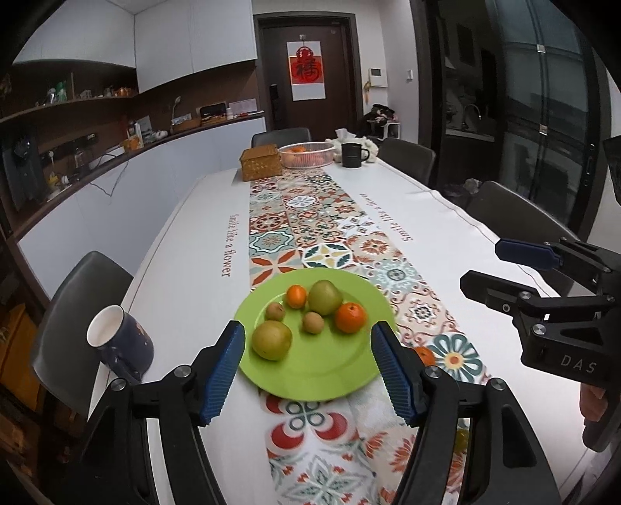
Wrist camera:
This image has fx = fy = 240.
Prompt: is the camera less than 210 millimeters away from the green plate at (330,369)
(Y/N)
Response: N

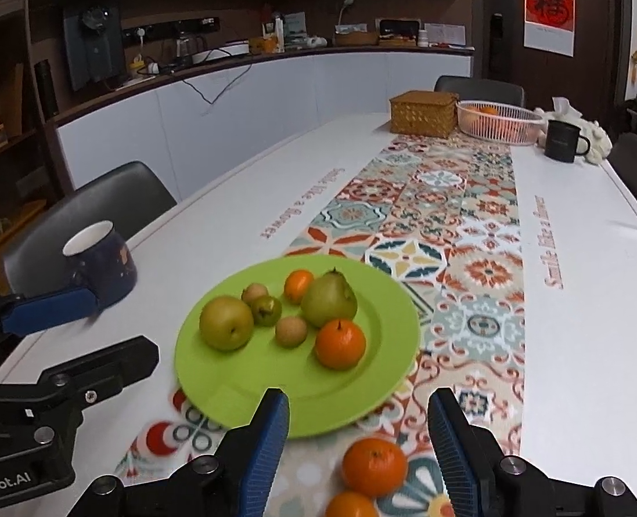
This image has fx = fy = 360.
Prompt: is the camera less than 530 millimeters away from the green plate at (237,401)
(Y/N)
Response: Y

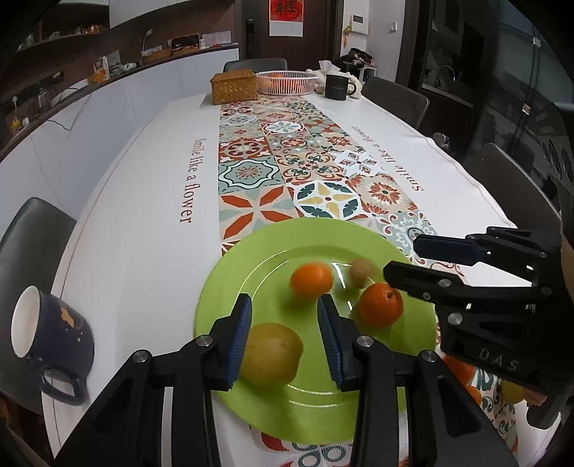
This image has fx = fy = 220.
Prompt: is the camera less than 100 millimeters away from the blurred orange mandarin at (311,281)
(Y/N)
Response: N

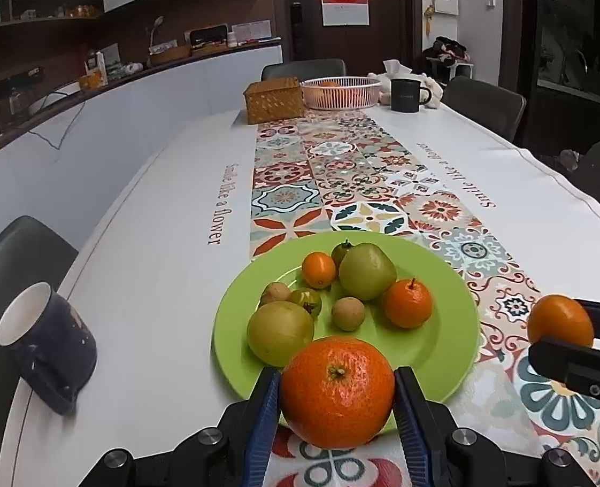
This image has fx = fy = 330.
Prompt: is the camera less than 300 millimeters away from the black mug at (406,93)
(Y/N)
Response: N

